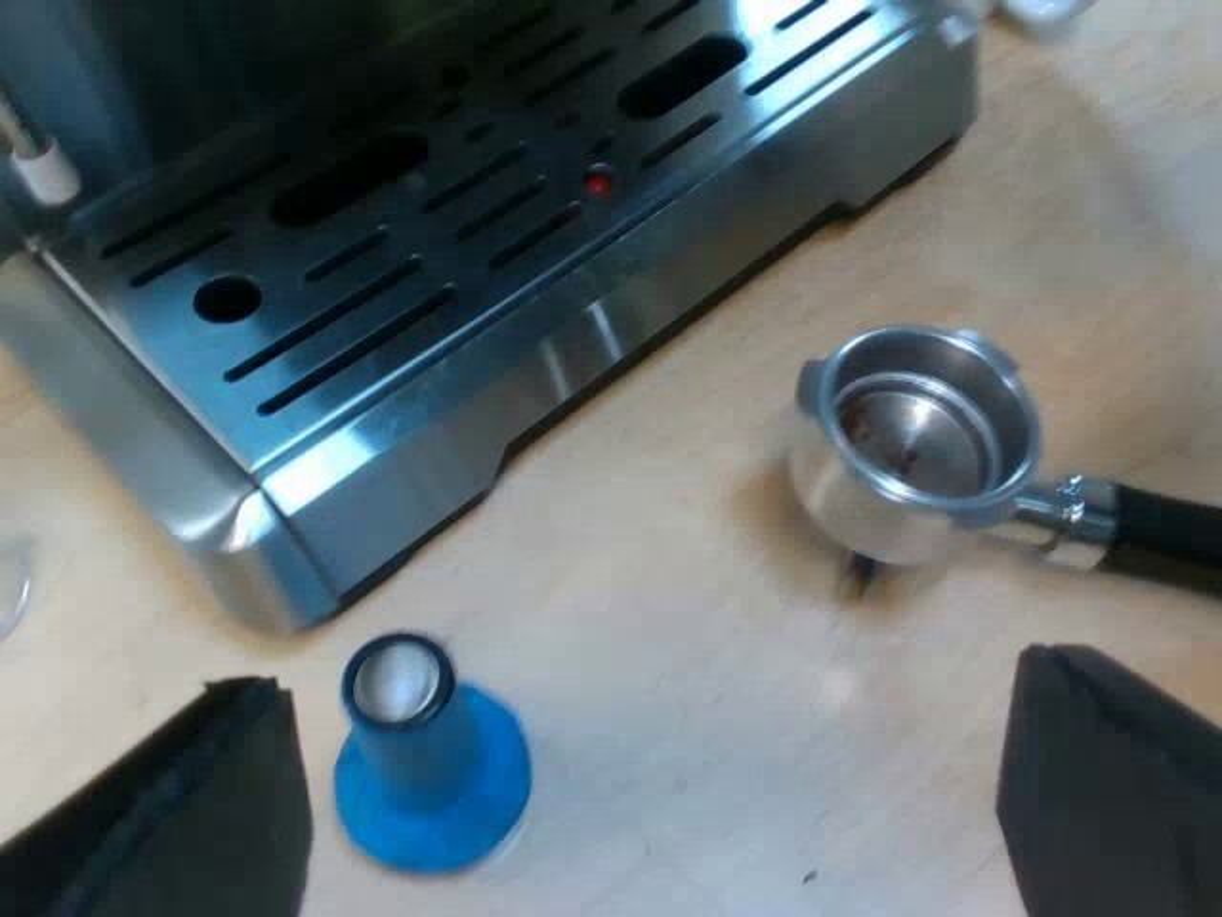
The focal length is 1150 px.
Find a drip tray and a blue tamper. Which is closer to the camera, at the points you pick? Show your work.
Drip tray: pixel (375, 287), depth ≈ 33.6 cm
Blue tamper: pixel (434, 763), depth ≈ 26.4 cm
Comparison: 26.4 < 33.6
Closer: blue tamper
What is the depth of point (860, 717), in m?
0.32
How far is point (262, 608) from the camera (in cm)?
30.7
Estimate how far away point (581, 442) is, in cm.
37.3
